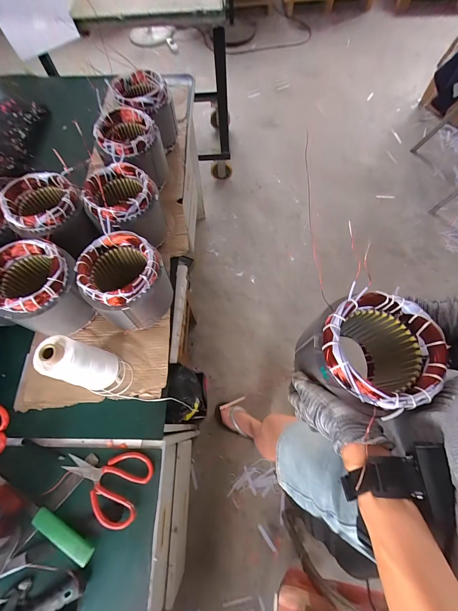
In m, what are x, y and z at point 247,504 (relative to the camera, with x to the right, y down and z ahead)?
(0.074, 0.778, 1.069)

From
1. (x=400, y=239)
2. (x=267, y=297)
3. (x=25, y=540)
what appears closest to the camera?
(x=25, y=540)

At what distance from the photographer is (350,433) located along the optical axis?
29.0 centimetres

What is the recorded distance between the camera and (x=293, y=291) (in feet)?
4.746

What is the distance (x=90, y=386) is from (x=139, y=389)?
9.1 centimetres

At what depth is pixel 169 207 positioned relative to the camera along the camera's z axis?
2.403 ft

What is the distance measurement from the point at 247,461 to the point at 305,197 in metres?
1.453

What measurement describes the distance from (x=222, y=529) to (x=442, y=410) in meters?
1.078

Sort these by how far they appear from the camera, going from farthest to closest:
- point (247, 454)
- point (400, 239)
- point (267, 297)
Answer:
point (400, 239) > point (267, 297) > point (247, 454)

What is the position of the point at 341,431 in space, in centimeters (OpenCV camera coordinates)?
(12.3, 13.8, 29.8)

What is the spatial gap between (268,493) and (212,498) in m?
0.222

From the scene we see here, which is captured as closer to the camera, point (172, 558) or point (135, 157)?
point (135, 157)

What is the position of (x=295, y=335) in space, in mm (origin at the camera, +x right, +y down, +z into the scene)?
(335, 153, 1370)

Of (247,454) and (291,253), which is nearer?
(247,454)

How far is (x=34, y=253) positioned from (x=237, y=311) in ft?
3.245

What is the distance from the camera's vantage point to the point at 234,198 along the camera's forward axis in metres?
1.629

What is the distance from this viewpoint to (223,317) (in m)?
1.395

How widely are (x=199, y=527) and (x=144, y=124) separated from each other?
4.365 ft

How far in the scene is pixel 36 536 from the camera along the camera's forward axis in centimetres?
45.7

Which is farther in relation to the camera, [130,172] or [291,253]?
[291,253]

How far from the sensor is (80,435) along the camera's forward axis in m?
0.523

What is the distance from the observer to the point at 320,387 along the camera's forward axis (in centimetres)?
34.3

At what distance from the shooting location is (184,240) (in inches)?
27.44
